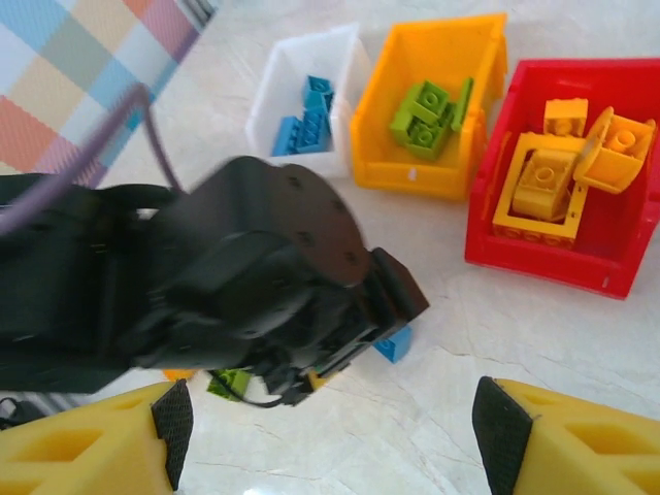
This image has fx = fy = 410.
Operator: With a reach of 700 mm from the fingertips, would the gripper be unable to touch the orange container at (413, 170) without moving the arm? Answer in JSON.
Robot: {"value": false}
Operator: Horizontally, relative to the orange container at (413, 170), is the red container at (536, 258) left or right in the picture? Answer in JSON.
Robot: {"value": "right"}
Operator: Given the orange container at (413, 170), is the red container at (536, 258) down or up from it in the picture? Answer in JSON.
Robot: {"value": "down"}
